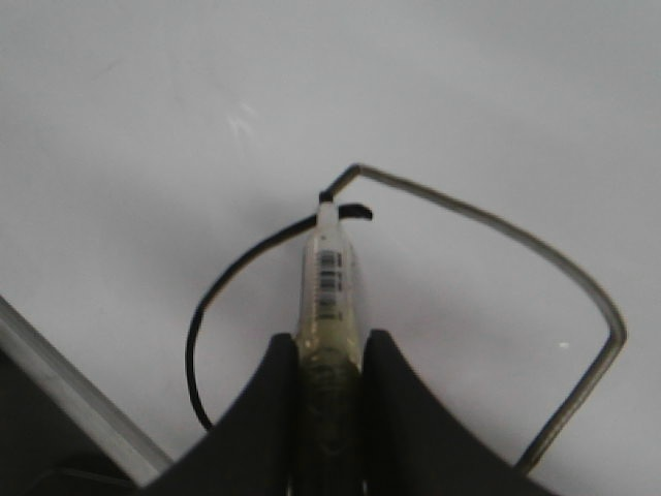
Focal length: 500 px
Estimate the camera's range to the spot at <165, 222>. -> 17.9 cm
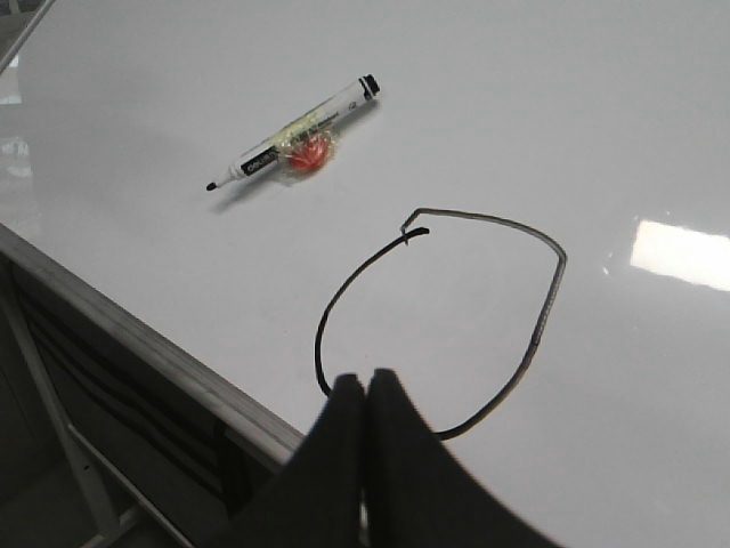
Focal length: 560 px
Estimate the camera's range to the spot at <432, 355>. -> 30.4 cm
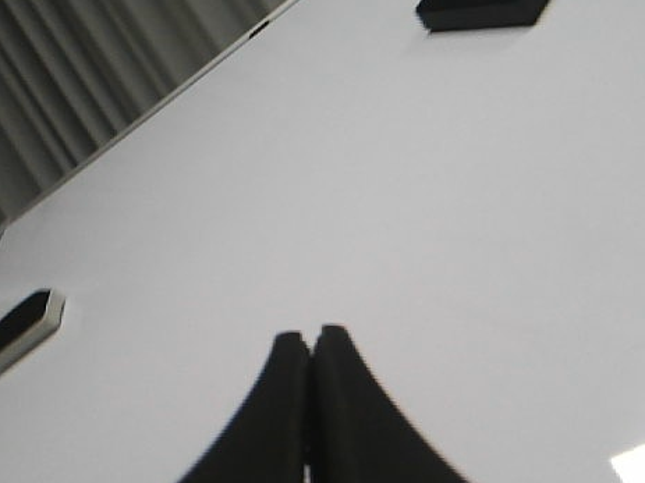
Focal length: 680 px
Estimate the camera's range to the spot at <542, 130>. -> 45.2 cm
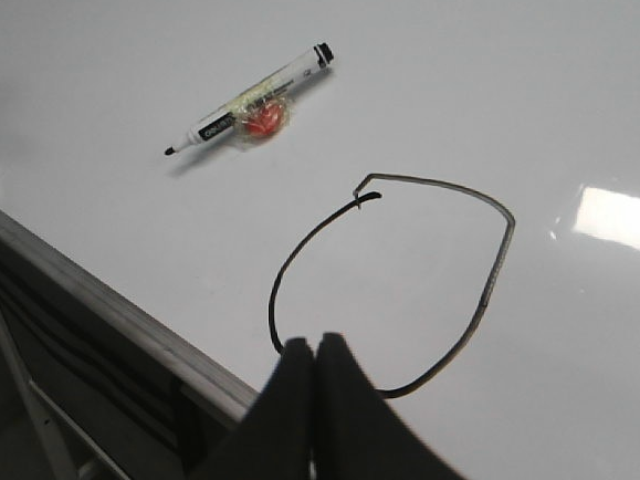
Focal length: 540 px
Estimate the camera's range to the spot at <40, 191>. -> 46.0 cm
